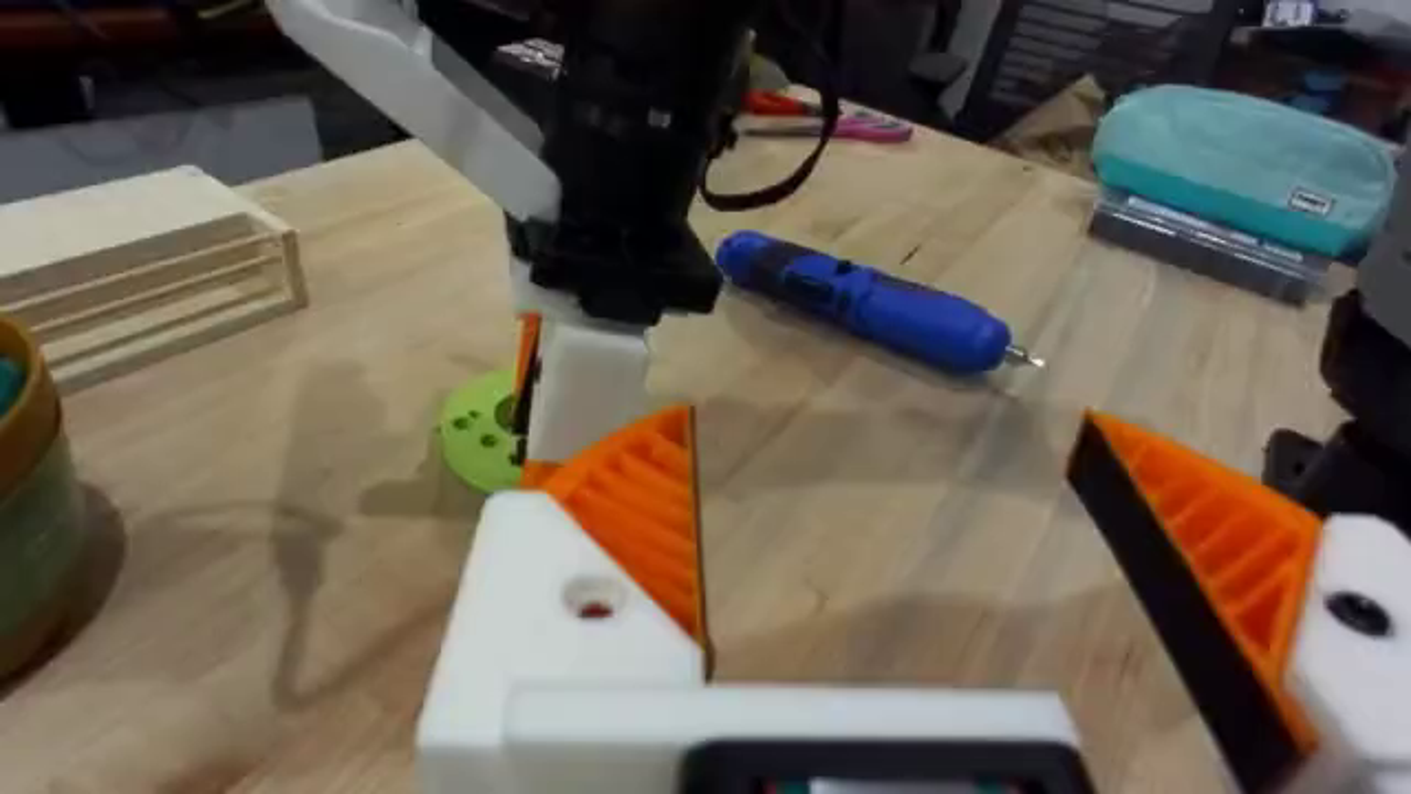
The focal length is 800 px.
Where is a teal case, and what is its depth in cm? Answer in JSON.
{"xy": [1246, 153], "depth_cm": 71.9}
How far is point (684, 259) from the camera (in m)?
0.281
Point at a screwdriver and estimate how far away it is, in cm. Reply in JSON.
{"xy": [869, 298], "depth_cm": 52.3}
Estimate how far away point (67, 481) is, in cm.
28.5
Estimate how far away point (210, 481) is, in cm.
36.8
